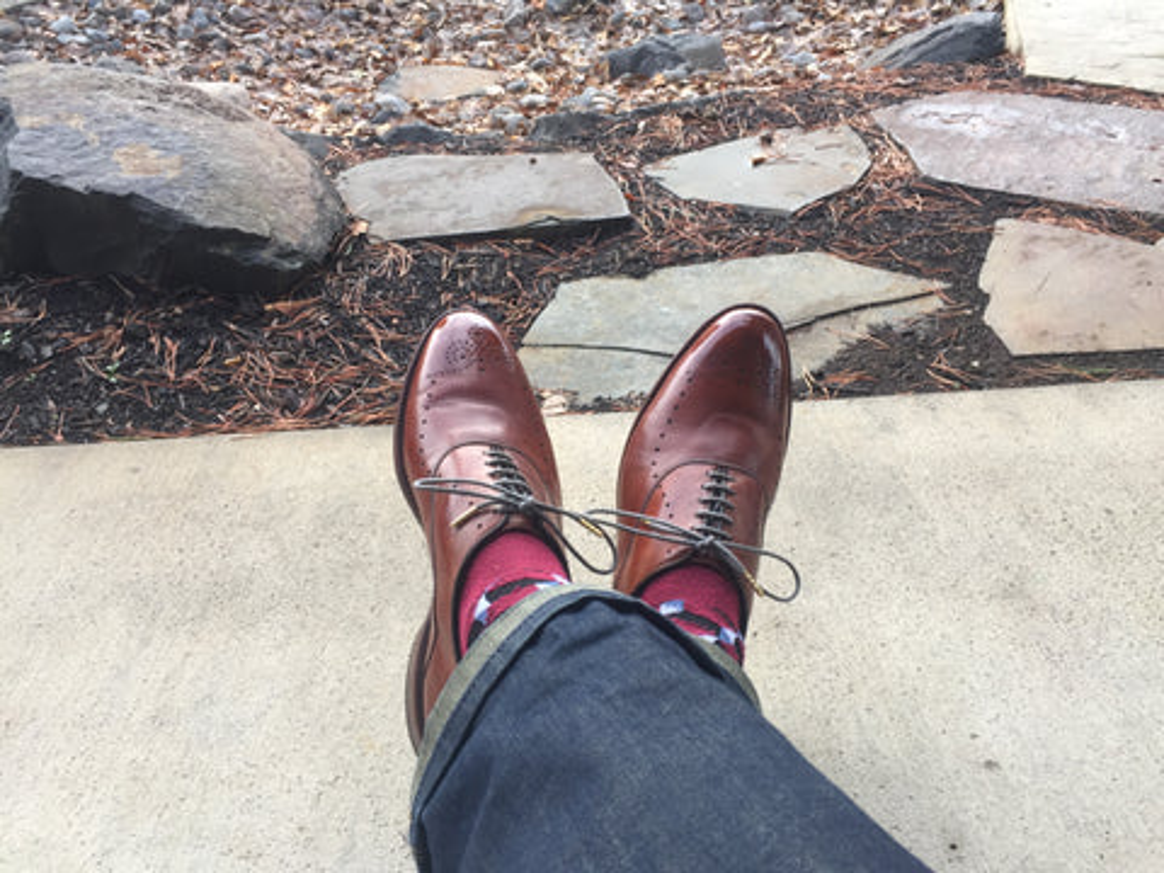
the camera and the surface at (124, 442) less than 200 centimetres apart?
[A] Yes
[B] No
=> [A]
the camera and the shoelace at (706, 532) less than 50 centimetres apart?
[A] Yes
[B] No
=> [B]
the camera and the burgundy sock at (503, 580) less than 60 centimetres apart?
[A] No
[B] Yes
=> [A]
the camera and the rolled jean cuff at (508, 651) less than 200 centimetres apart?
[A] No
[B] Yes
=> [B]
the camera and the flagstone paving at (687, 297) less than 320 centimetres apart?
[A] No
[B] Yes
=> [B]
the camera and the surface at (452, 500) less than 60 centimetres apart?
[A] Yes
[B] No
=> [B]
